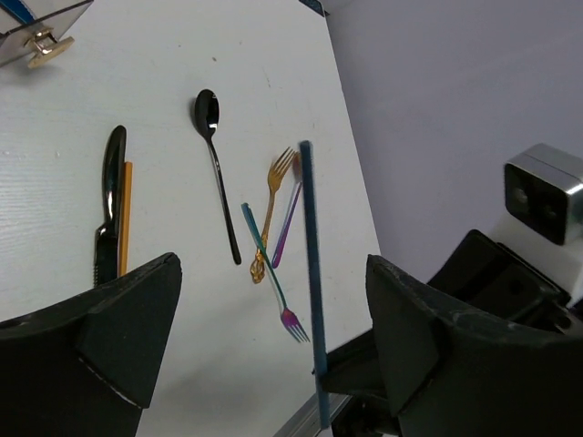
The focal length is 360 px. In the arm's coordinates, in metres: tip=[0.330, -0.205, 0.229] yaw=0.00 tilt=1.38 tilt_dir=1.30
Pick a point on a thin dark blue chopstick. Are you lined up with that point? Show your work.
Thin dark blue chopstick: at (319, 336)
Where the gripper would land if lowered vertically: (51, 302)
Error right in the picture ≈ 0.047 m
Error up in the picture ≈ -0.027 m
Picture right, in the arm's axes = (cos(yaw), sin(yaw)) = (cos(0.00), sin(0.00)) = (1.000, 0.000)
Picture up, in the arm's axes = (-sin(yaw), cos(yaw)) = (0.000, 1.000)
Move = error right × picture right + error up × picture up = 0.047 × (1.000, 0.000) + (-0.027) × (0.000, 1.000) = (0.047, -0.027) m
Target = tip + move = (0.330, -0.205) + (0.047, -0.027) = (0.377, -0.232) m
Distance to move = √(0.047² + (-0.027)²) = 0.054 m
Lined up (within 0.02 m)? 0.054 ≥ 0.02, so no
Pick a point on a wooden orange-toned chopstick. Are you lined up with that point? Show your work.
Wooden orange-toned chopstick: at (128, 167)
Where the gripper would land if lowered vertically: (51, 302)
Error right in the picture ≈ 0.036 m
Error up in the picture ≈ 0.129 m
Picture right, in the arm's axes = (cos(yaw), sin(yaw)) = (cos(0.00), sin(0.00)) = (1.000, 0.000)
Picture up, in the arm's axes = (-sin(yaw), cos(yaw)) = (0.000, 1.000)
Move = error right × picture right + error up × picture up = 0.036 × (1.000, 0.000) + 0.129 × (0.000, 1.000) = (0.036, 0.129) m
Target = tip + move = (0.330, -0.205) + (0.036, 0.129) = (0.366, -0.076) m
Distance to move = √(0.036² + 0.129²) = 0.134 m
Lined up (within 0.02 m)? 0.134 ≥ 0.02, so no
